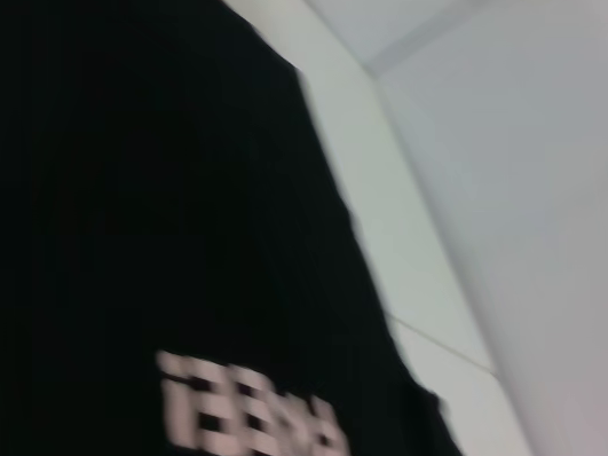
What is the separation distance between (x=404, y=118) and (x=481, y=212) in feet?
0.706

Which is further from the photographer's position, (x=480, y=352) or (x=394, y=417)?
(x=480, y=352)

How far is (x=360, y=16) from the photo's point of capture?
1.133 metres

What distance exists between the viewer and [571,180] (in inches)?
37.89

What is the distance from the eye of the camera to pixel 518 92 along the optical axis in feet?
3.406

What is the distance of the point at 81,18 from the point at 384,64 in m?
0.770

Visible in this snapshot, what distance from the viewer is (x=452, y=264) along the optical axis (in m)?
1.037

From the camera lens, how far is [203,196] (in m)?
0.490

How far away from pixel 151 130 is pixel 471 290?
0.651 metres

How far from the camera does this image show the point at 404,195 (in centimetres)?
101.5

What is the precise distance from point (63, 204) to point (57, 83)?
9.2 centimetres

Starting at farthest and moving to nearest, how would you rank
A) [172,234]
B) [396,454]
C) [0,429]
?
[396,454] → [172,234] → [0,429]

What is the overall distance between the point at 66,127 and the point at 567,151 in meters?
0.768

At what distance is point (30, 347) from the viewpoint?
29.3 centimetres

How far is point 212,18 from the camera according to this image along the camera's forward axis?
0.686 metres

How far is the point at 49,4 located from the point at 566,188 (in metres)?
0.740

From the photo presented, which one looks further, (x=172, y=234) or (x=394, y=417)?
(x=394, y=417)

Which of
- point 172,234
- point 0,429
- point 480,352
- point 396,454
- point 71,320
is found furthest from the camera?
point 480,352

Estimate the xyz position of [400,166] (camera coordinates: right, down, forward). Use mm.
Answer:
(149, -95, 1079)

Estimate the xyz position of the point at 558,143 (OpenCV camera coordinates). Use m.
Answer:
(0.360, -0.119, 0.986)

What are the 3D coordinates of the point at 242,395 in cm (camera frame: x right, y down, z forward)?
(-3.6, 9.8, 40.8)

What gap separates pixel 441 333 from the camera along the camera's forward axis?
823mm

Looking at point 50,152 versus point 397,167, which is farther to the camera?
point 397,167
